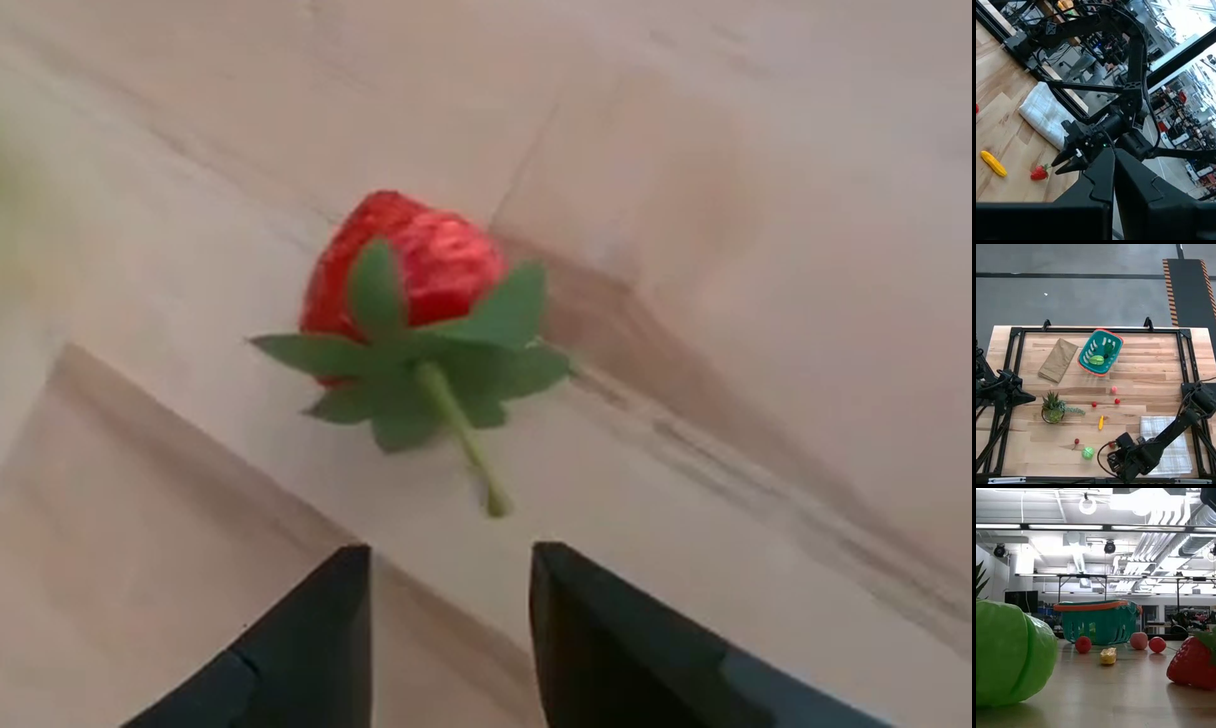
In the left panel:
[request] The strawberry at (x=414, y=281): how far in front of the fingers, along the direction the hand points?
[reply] In the pointing direction, the distance still to close between the jaws and the strawberry at (x=414, y=281) is 0.6 inches.
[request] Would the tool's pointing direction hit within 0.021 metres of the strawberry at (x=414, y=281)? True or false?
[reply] False
